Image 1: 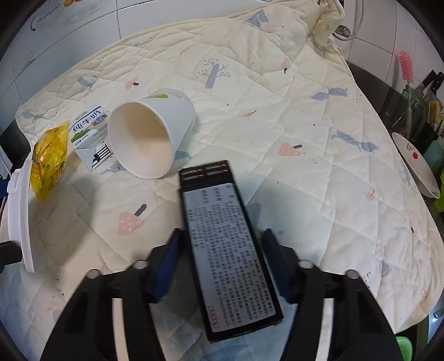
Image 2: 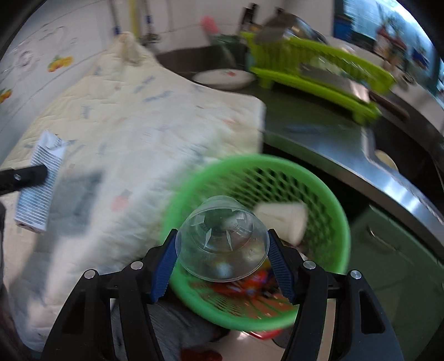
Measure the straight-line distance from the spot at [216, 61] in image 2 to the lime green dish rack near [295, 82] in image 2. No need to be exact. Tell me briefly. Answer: approx 414 mm
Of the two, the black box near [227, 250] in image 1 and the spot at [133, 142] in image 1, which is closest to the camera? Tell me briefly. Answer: The nearer one is the black box near [227, 250] in image 1.
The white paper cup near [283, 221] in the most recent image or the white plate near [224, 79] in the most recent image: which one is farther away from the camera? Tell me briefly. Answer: The white plate is further away.
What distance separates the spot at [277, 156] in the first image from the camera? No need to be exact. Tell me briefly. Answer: Looks like 173 mm.
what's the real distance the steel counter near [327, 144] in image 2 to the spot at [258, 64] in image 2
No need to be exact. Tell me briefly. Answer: 319 mm or so.
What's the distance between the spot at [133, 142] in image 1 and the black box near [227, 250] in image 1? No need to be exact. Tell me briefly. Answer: Roughly 135 mm.
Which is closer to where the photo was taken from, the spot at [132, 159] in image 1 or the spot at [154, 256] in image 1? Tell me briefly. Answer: It's the spot at [154, 256] in image 1.
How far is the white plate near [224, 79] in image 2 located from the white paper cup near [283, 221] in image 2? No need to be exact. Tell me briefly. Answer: I'd say 470 mm.
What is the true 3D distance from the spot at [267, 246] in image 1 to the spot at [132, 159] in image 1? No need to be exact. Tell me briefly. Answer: Looks like 148 mm.
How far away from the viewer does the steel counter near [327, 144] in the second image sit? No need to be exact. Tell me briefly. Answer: Somewhere near 269 mm.
